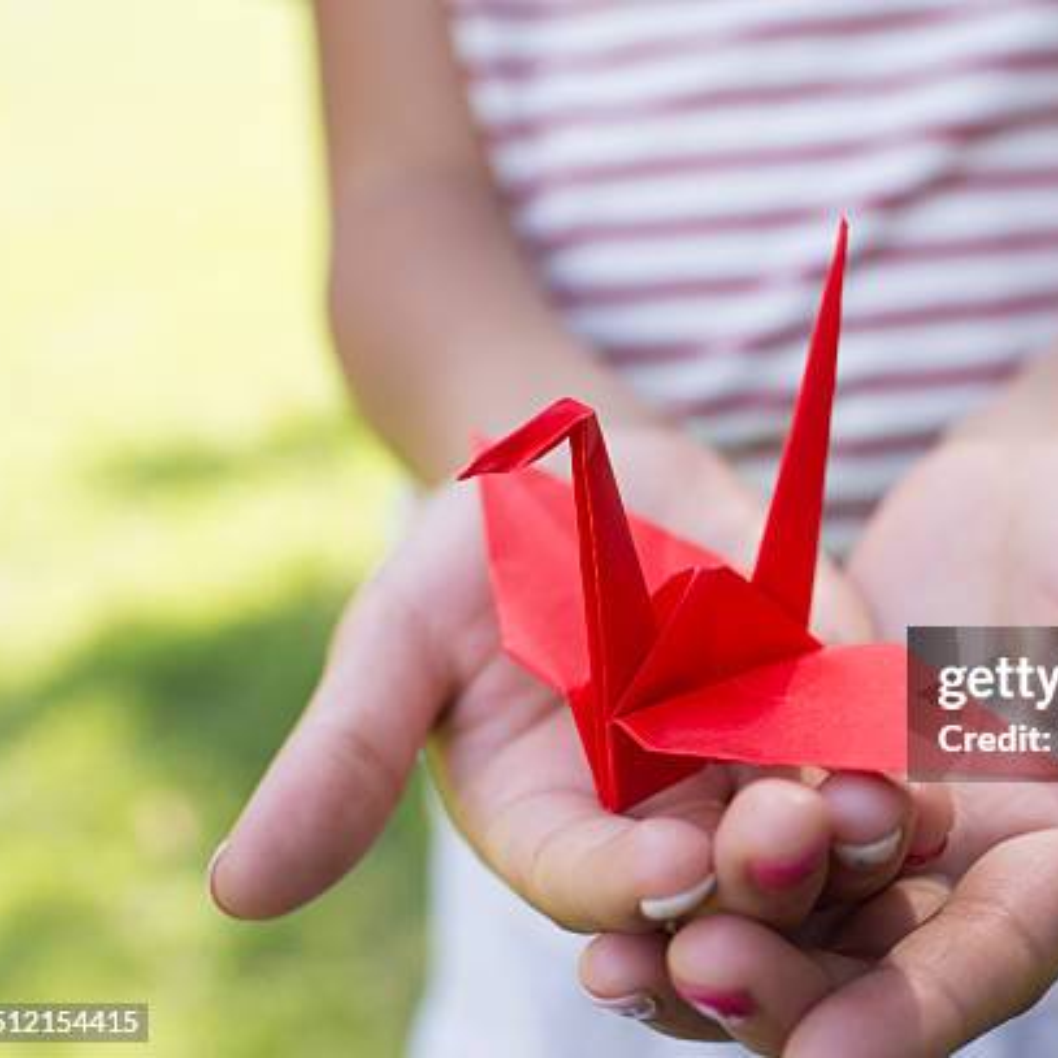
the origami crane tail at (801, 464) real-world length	6.5 cm
